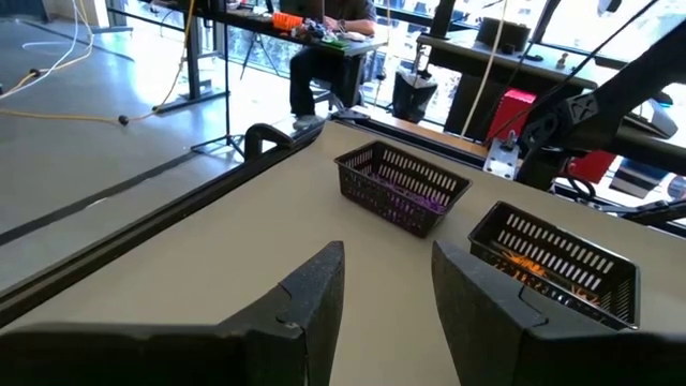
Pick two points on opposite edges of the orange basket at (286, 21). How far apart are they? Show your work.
True size ≈ 15.5 cm
Edges: (272, 18), (299, 25)
Apparent size = √((299 − 272)² + (25 − 18)²) = 28 px
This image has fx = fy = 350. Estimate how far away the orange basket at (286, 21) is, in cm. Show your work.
Distance from the camera = focal length × true size ÷ apparent size = 350 × 15.5 ÷ 28 = 193.8 cm
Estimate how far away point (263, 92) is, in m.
3.228
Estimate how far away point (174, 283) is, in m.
0.313
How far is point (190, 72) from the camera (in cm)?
270.2
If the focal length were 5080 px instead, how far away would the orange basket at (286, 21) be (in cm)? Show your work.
Distance from the camera = focal length × true size ÷ apparent size = 5080 × 15.5 ÷ 28 = 2812.1 cm
